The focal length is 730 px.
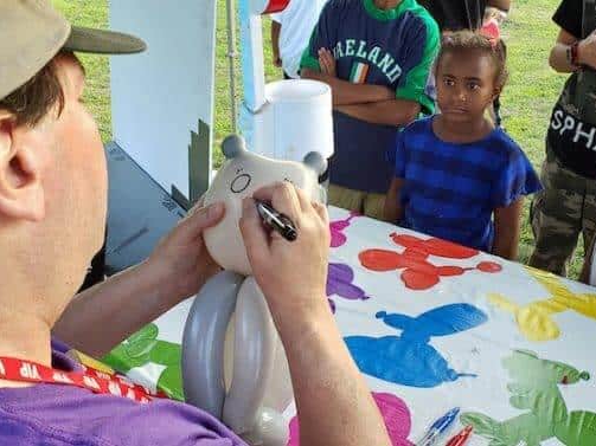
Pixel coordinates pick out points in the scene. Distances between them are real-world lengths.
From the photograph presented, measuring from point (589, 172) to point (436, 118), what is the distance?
0.42m

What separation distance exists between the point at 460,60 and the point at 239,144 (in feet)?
3.09

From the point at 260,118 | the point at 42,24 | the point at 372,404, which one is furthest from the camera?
the point at 260,118

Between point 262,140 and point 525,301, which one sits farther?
point 262,140

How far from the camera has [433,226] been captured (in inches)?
68.2

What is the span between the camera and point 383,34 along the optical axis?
6.76 feet

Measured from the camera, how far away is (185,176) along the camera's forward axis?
216 cm

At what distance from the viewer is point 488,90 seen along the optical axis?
1723 mm

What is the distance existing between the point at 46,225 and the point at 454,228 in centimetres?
132

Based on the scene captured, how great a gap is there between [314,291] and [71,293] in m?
0.21

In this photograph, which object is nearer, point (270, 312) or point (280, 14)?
point (270, 312)

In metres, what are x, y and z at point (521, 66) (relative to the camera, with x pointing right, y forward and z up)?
(1.58, 5.13, 1.10)

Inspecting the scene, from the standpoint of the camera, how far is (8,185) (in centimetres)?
47

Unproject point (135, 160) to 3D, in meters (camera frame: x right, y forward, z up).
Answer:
(-0.56, 2.53, 0.22)

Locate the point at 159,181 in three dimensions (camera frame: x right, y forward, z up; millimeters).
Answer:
(-445, 2373, 133)

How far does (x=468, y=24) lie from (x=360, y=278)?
1.46m

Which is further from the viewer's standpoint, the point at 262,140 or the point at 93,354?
the point at 262,140

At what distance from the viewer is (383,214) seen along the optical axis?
1.89 m

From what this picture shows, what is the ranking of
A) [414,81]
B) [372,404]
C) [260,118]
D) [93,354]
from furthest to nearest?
[414,81] → [260,118] → [93,354] → [372,404]

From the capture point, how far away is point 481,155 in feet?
5.49

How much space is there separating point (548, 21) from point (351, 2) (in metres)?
4.57

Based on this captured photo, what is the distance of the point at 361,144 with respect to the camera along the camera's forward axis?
2143 mm

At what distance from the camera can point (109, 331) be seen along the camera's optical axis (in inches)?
33.3
